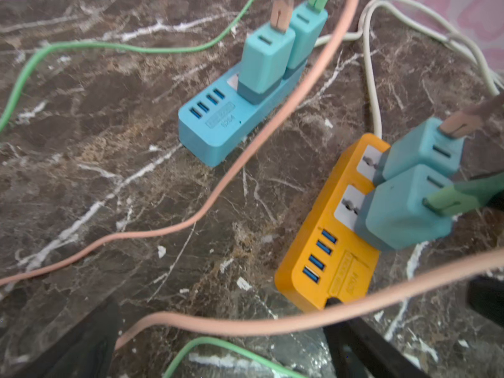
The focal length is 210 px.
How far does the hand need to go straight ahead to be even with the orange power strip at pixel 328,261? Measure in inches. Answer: 1.9 inches
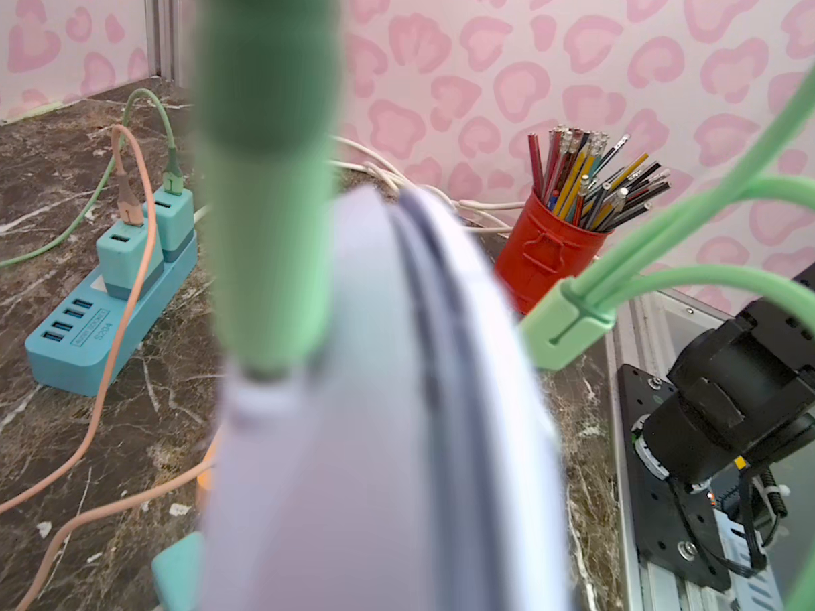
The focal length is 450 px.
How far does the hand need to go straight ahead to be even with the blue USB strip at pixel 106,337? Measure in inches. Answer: 7.9 inches
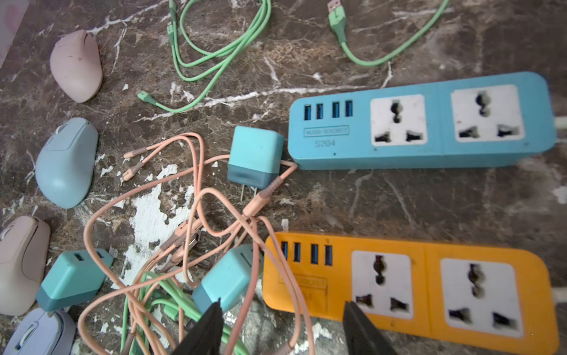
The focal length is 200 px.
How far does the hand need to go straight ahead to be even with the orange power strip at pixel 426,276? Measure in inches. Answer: 0.8 inches
